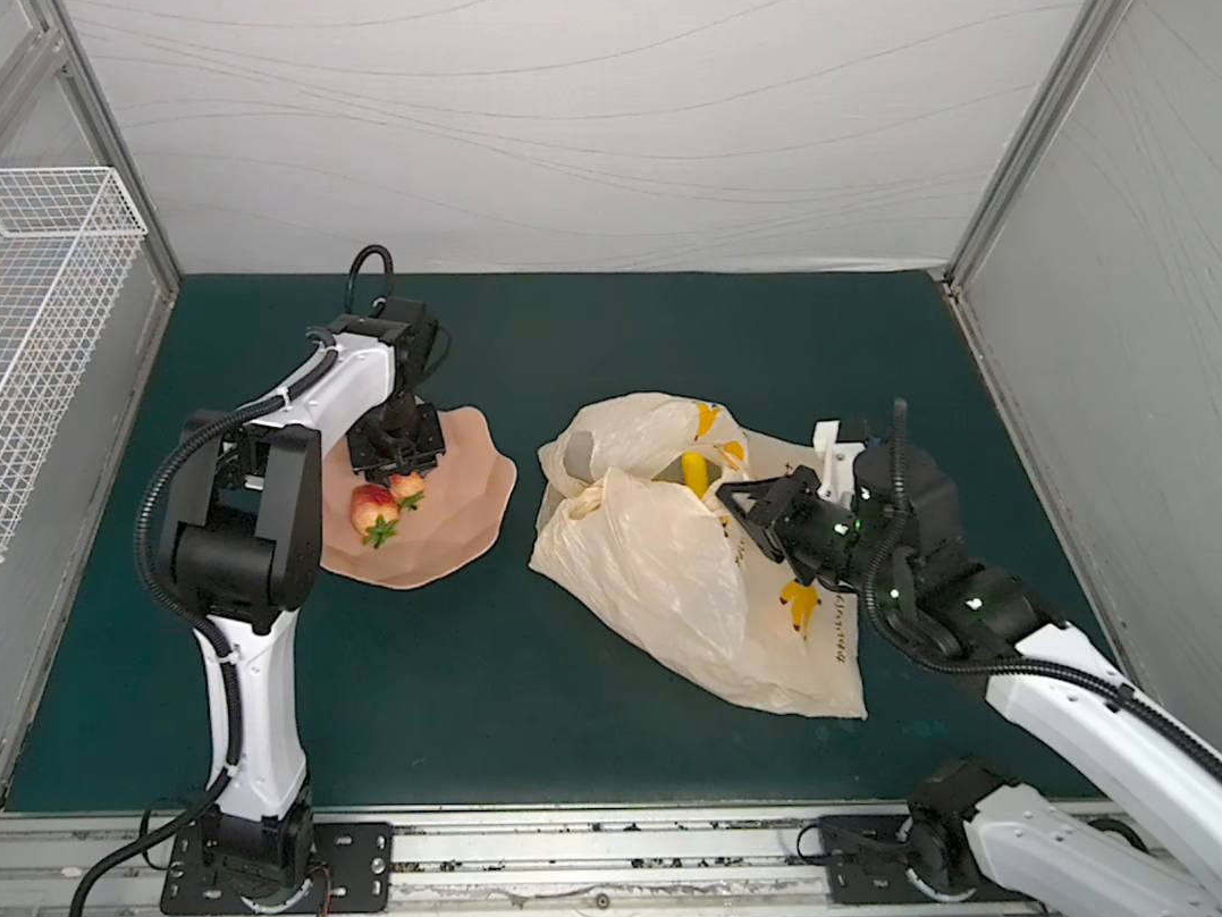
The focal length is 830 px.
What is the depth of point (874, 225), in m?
1.22
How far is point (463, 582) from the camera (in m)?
0.88
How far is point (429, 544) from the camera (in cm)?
95.8
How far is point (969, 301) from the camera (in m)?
1.29
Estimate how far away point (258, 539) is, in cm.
54.8
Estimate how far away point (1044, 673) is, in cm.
52.5
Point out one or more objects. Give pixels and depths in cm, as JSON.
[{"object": "banana print plastic bag", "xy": [635, 516], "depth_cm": 76.4}, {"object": "aluminium base rail", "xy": [736, 869], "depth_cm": 76.6}]
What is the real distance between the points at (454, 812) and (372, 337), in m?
0.46
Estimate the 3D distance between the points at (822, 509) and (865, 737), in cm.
30.1
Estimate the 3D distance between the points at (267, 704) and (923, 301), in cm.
108.4
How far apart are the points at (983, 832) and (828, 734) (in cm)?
20.6
